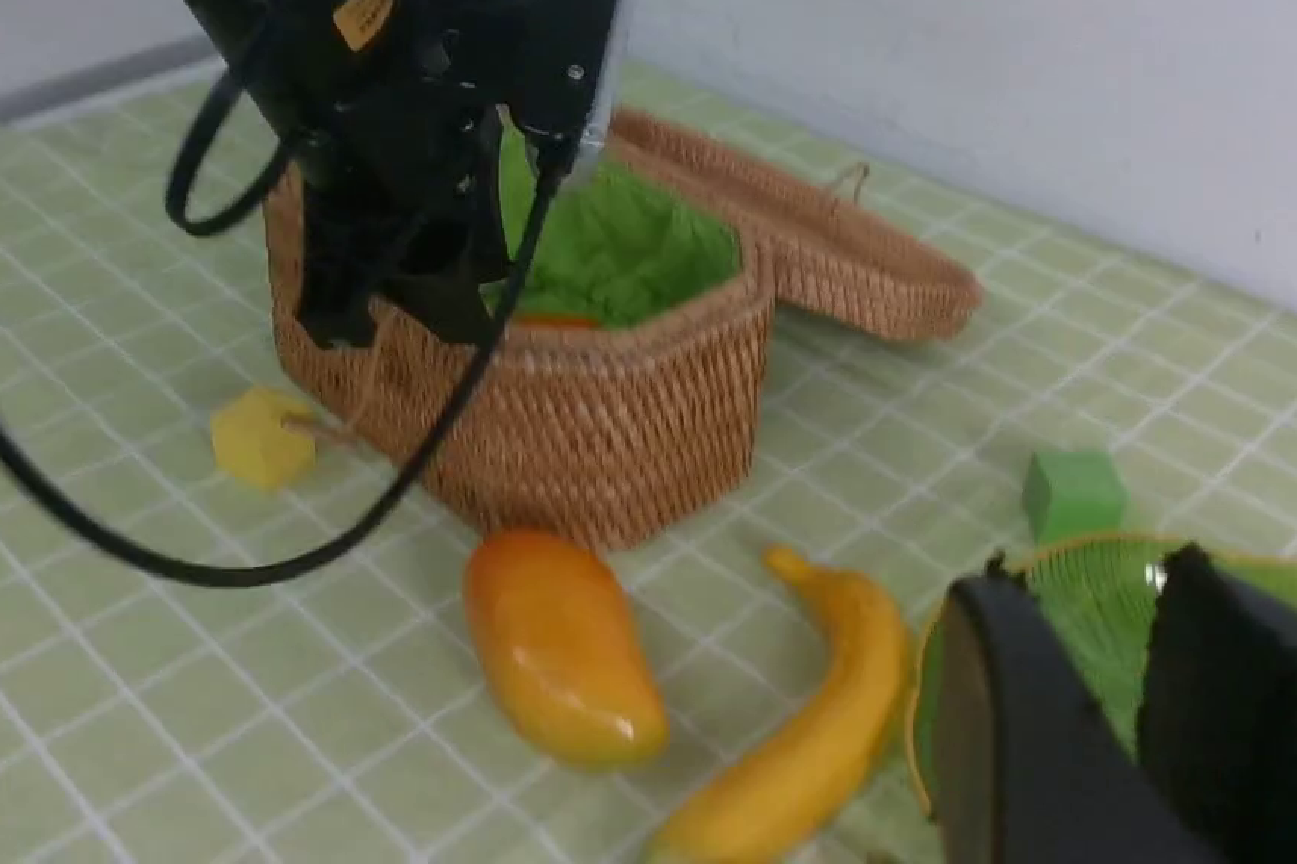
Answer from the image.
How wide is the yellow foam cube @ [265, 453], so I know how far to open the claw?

4.9 cm

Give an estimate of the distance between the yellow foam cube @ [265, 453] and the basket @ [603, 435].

17.5 cm

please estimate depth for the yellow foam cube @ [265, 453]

65.4 cm

